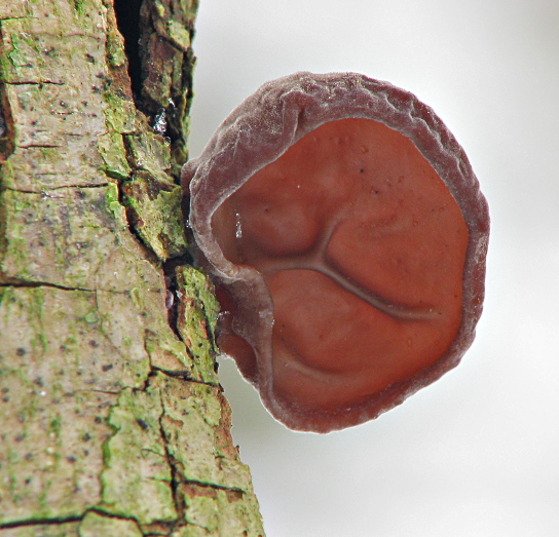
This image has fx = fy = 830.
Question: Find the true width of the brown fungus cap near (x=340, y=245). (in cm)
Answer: 3.6

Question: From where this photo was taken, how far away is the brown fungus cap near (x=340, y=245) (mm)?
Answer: 109

